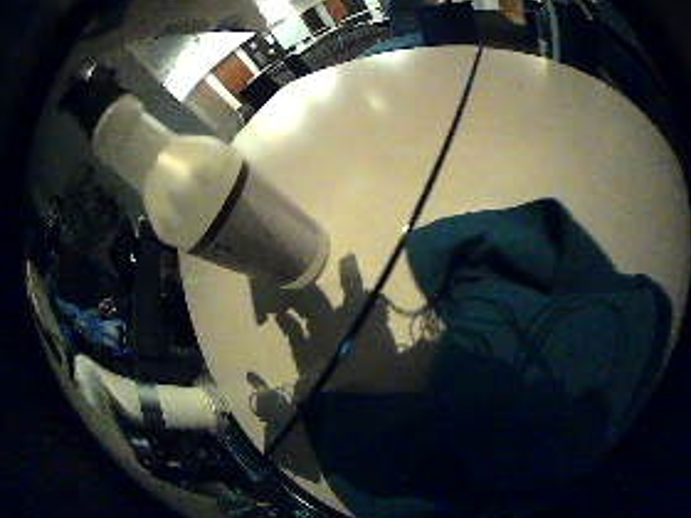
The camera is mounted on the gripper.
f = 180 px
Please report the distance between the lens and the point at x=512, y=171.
0.124 m
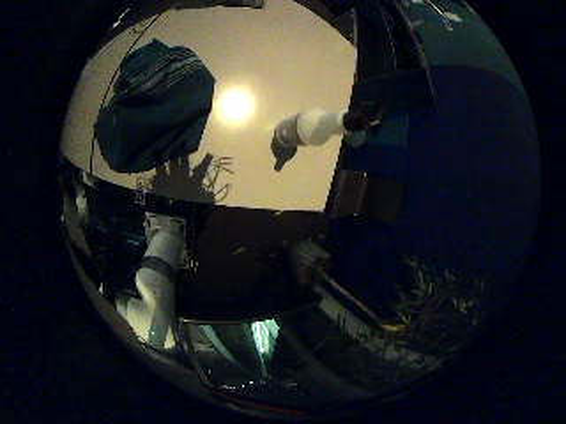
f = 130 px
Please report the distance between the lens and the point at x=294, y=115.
0.281 m
